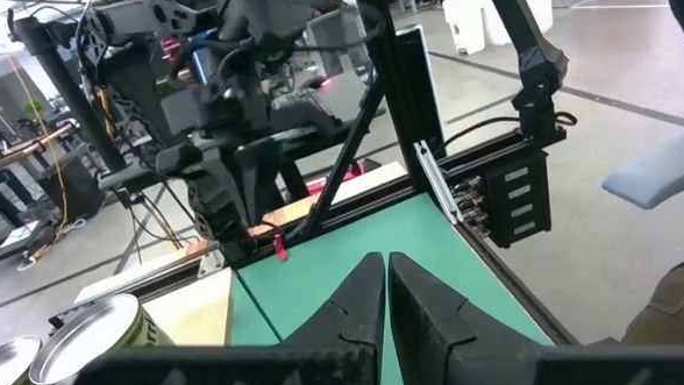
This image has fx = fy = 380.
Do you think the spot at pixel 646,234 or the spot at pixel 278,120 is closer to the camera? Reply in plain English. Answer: Closer: the spot at pixel 278,120
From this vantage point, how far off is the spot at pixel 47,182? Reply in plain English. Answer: I'd estimate 4065 mm.
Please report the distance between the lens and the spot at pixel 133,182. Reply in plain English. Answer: Its depth is about 1022 mm.
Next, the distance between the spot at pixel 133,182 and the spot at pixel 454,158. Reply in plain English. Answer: My estimate is 832 mm.
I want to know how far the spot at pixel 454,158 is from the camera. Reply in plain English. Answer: Maybe 734 mm.
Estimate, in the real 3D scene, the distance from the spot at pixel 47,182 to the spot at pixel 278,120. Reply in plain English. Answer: I'd say 4828 mm.
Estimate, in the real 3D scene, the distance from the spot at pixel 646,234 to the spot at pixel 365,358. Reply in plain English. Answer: About 2050 mm.
